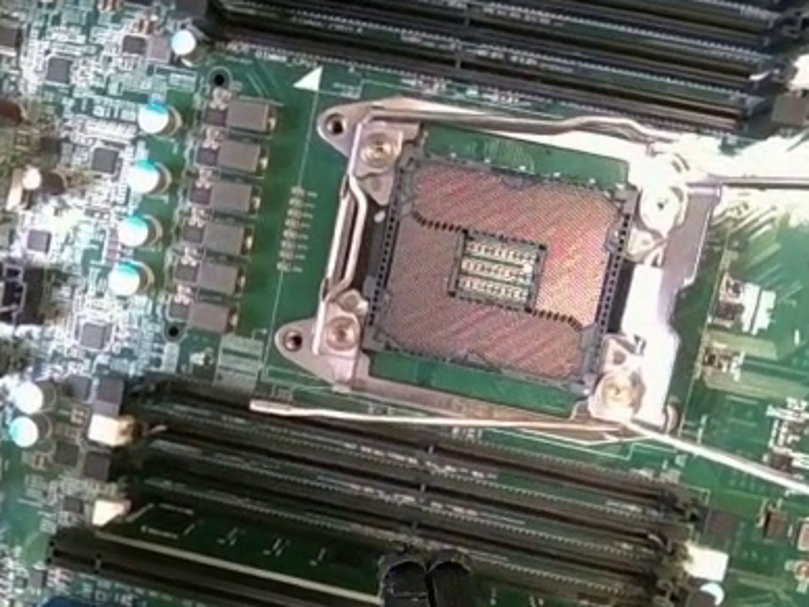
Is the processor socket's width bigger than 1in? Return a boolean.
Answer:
true
